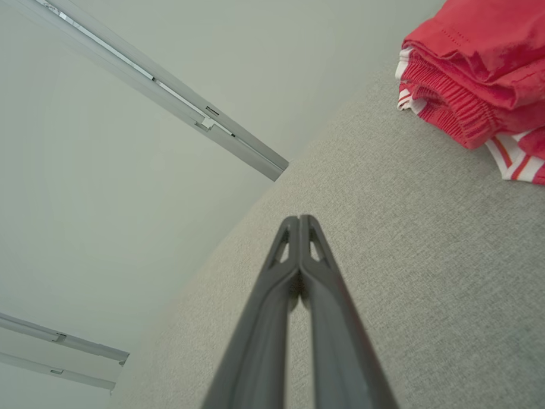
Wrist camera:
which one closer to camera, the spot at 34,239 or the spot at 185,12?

The spot at 185,12.

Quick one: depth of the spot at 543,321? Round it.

13 centimetres.

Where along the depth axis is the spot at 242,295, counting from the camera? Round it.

36 centimetres.

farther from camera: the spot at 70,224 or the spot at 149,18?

The spot at 70,224.

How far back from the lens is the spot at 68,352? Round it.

101 centimetres.

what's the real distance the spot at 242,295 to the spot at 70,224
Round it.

65 centimetres.

